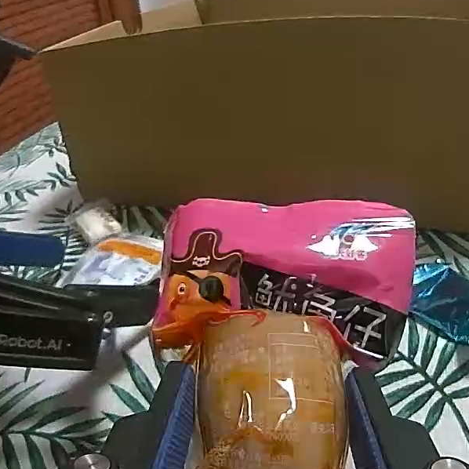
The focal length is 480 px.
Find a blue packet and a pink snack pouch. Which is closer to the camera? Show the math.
Blue packet: pixel (466, 310), depth: about 19.6 cm
Pink snack pouch: pixel (339, 260), depth: about 12.6 cm
Compare the depths: 12.6 < 19.6
Closer: pink snack pouch
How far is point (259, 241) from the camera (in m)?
0.13
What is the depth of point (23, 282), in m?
0.16
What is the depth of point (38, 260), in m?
0.26
